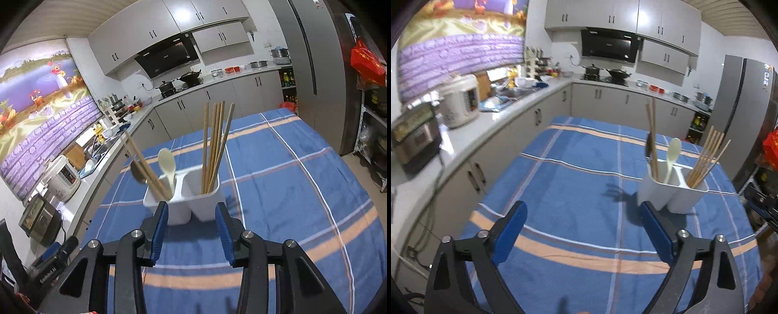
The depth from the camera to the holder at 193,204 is 26.0 centimeters.
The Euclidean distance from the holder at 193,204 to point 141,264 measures 19.8 centimeters.
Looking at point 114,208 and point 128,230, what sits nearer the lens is point 128,230.
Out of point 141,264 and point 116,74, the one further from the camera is point 116,74.
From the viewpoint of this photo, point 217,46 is 163.0 centimeters away.
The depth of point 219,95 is 191.5 centimeters.
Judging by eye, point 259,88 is 178.3 centimeters from the camera.
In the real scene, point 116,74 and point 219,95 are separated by 193.9 centimeters, point to point.
